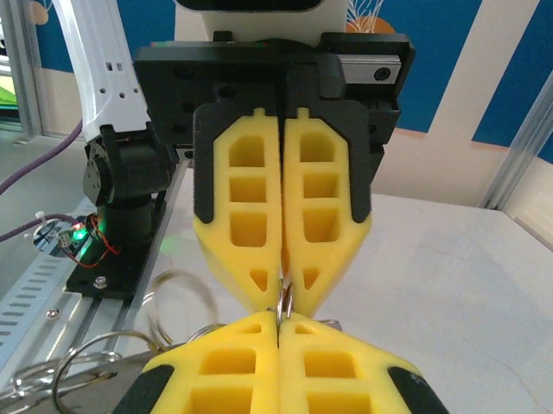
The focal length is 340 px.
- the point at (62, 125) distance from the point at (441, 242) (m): 0.75
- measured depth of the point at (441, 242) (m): 0.59
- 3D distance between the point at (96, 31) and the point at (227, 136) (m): 0.31
